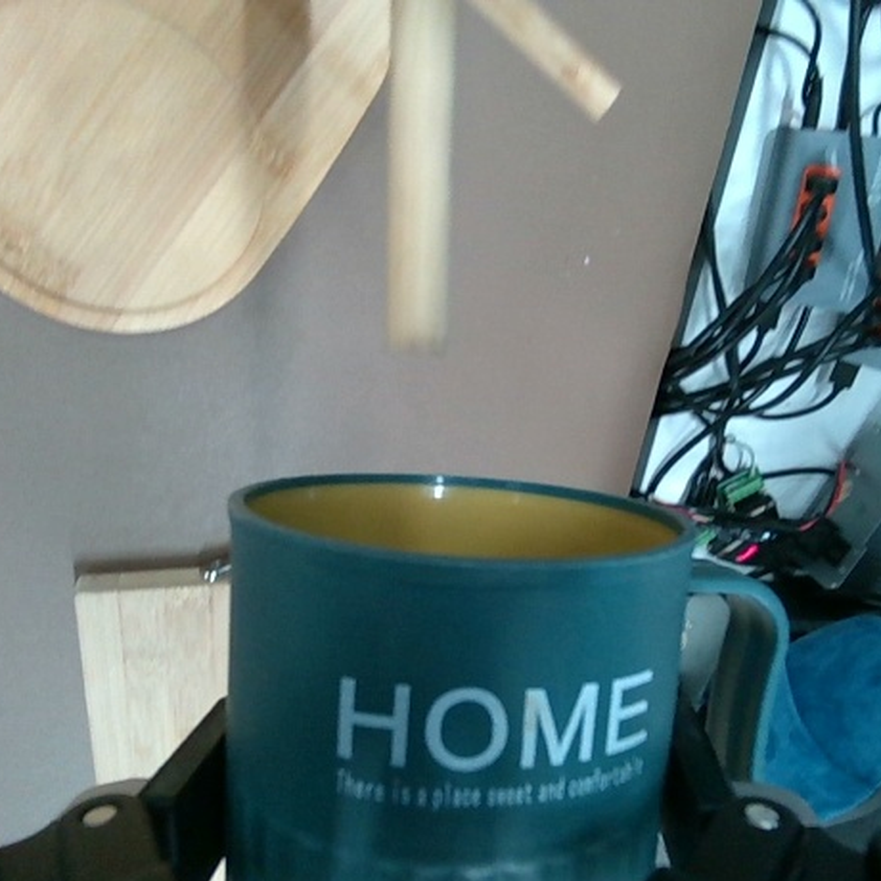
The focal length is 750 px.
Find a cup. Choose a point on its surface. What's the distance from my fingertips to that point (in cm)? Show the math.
Where the fingertips would meet: at (453, 748), depth ≈ 16.4 cm
Cup: at (458, 646), depth ≈ 9.4 cm
Ahead = object depth − fingertip depth = 9.4 − 16.4 = -7.0 cm
Right of the fingertips ≈ 0.5 cm
Down from the fingertips ≈ -4.0 cm
Total distance = √(ahead² + right² + down²) = √((-7.0)² + 0.5² + (-4.0)²) = 8.1 cm
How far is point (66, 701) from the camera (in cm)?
42.1
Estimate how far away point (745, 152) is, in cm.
41.0
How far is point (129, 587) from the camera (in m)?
0.39
